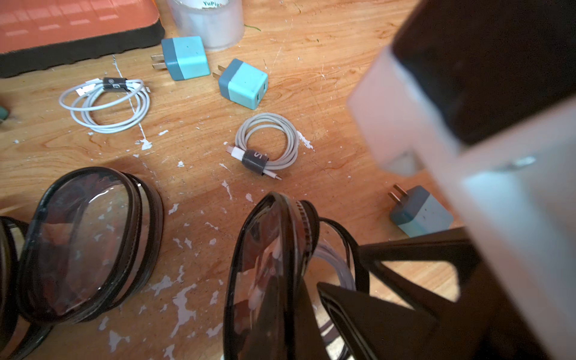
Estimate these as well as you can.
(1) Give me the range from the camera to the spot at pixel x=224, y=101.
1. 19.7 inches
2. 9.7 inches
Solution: 2. 9.7 inches
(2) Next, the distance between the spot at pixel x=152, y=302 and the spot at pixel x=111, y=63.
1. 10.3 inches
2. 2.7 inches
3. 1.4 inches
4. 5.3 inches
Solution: 1. 10.3 inches
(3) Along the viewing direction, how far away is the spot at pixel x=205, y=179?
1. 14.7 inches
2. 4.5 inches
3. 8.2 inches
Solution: 3. 8.2 inches
